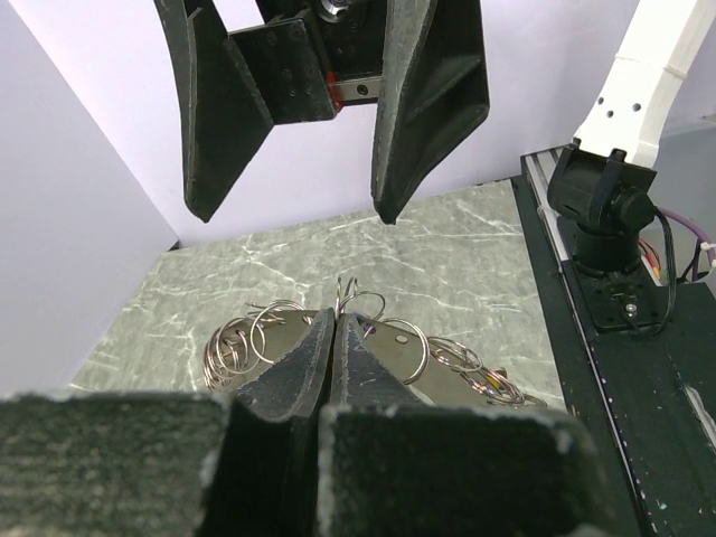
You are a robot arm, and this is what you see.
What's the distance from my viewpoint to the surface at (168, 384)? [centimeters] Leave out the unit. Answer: 61.0
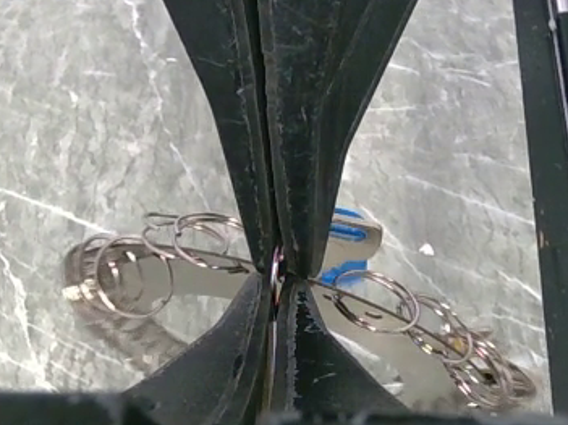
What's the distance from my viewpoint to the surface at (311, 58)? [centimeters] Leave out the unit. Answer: 10.5
